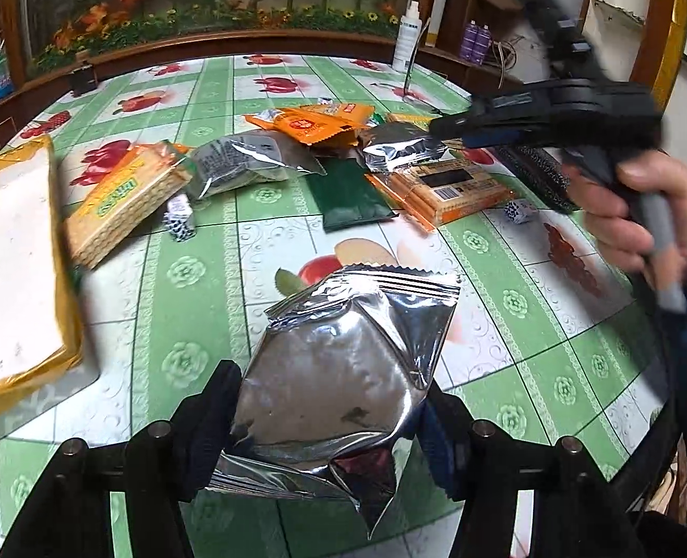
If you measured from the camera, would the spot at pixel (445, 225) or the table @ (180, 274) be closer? From the camera's viewpoint, the closer of the spot at pixel (445, 225) and the table @ (180, 274) is the table @ (180, 274).
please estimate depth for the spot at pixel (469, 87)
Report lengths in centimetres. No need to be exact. The camera sees the spot at pixel (469, 87) at a depth of 126 cm.
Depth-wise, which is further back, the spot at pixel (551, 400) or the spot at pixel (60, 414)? Measured from the camera, the farther of the spot at pixel (551, 400) and the spot at pixel (60, 414) is the spot at pixel (551, 400).
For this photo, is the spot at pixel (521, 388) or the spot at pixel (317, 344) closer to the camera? Comparing the spot at pixel (521, 388) and the spot at pixel (317, 344), the smaller distance from the camera belongs to the spot at pixel (317, 344).
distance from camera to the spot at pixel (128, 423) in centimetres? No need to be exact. The camera is separated from the spot at pixel (128, 423) by 11 cm.
